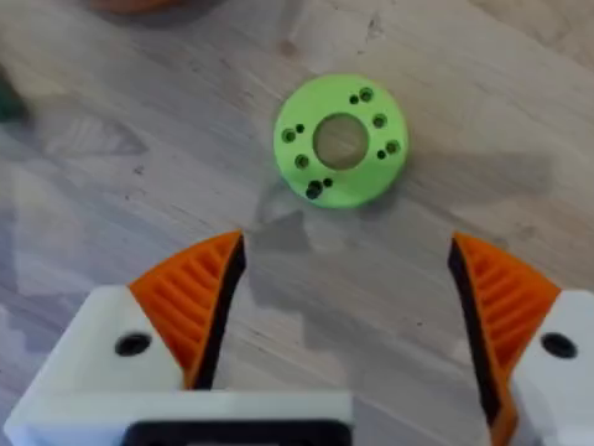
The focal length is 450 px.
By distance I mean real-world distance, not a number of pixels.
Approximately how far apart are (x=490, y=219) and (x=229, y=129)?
193 mm

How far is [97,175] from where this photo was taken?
0.332 meters

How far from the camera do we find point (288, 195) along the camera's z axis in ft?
1.050

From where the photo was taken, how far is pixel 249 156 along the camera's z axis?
320 millimetres

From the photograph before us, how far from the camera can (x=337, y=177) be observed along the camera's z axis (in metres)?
0.297

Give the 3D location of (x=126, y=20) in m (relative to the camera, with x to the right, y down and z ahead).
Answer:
(-0.116, -0.139, 0.319)

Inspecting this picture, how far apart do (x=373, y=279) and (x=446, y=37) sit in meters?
0.174

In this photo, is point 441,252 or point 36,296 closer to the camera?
point 441,252

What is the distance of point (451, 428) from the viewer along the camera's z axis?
0.329 metres

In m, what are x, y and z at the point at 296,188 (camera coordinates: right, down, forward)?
(0.000, -0.023, 0.301)

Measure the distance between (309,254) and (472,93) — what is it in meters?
0.158

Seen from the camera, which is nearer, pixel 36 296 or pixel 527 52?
pixel 527 52

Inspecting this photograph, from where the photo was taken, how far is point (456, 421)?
0.328 meters

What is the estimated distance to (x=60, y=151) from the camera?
1.093 feet

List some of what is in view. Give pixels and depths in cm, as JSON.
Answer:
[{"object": "lime green disc", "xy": [338, 140], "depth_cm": 31.1}]

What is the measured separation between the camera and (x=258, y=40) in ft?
1.021

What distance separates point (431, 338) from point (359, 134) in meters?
0.155

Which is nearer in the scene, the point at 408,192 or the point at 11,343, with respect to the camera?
the point at 408,192
